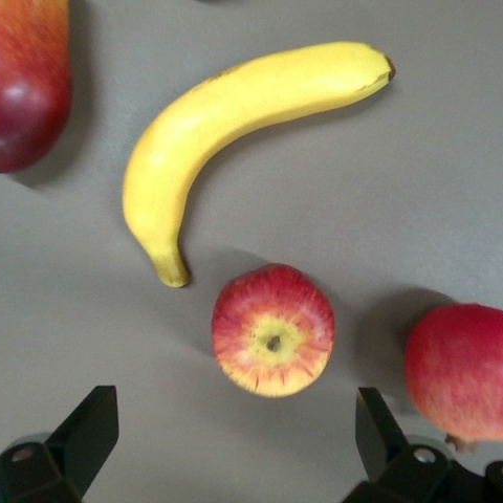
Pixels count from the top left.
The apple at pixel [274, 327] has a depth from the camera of 21.2 cm.
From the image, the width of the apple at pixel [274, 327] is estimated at 6.5 cm.
